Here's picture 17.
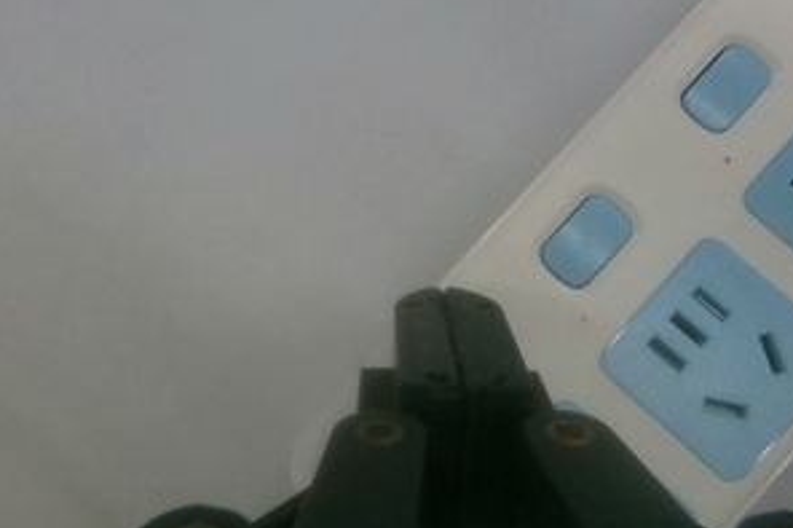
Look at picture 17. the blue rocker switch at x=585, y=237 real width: 1 cm
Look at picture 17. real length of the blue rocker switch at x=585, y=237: 2 cm
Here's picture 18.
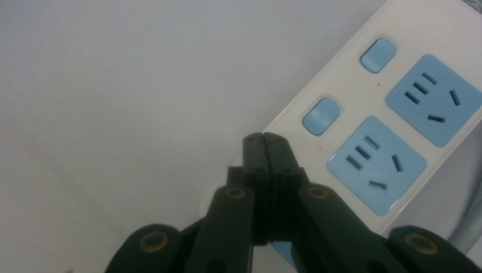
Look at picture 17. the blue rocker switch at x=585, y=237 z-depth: 11 cm
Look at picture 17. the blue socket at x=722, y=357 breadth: 3 cm
